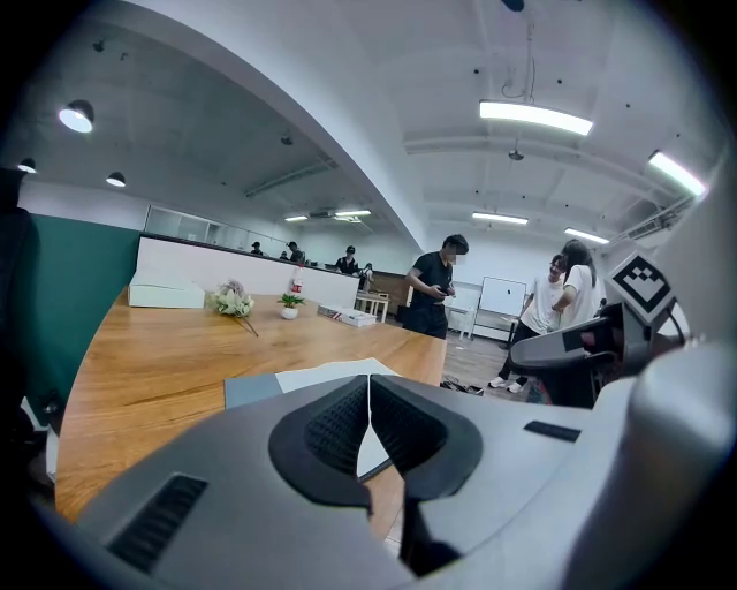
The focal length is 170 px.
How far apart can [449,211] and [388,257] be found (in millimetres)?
2209

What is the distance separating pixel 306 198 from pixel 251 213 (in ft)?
6.003

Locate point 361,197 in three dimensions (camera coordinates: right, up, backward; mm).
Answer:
(-157, 2572, -4443)

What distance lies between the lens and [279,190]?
4332mm

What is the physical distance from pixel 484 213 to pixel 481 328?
295.6cm

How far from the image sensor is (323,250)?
5665mm

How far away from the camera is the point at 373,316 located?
81.8 cm

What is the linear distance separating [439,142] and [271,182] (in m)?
4.066

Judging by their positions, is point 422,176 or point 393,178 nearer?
point 393,178

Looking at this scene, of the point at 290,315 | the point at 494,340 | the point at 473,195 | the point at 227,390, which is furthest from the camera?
the point at 494,340

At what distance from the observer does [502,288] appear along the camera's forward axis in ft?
13.031

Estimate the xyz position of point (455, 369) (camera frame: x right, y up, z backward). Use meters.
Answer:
(1.249, -1.103, -2.182)

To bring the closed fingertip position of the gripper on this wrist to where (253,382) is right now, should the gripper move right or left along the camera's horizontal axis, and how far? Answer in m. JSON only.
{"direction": "left", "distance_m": 0.179}

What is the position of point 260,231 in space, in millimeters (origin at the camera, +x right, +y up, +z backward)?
(-3455, 1967, -5019)

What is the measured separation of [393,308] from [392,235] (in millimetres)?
2279

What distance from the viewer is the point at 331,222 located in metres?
5.618

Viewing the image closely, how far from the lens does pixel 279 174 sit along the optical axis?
11.629ft

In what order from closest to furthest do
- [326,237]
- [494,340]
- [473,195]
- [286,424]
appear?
[286,424] → [473,195] → [494,340] → [326,237]

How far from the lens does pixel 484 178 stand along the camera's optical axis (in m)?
2.689

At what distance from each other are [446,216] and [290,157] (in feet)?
13.572

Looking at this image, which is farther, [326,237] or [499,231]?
[326,237]

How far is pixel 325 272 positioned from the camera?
139.7 centimetres

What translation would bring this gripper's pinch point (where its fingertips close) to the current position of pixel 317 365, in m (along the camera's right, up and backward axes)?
(-0.108, -0.097, -0.218)

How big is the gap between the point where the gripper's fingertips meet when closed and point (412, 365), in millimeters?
352

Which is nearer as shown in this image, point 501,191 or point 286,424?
point 286,424

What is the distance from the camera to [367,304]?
4844 millimetres

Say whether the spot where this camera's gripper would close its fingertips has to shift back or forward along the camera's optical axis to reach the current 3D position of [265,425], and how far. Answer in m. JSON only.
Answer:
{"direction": "back", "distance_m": 0.060}
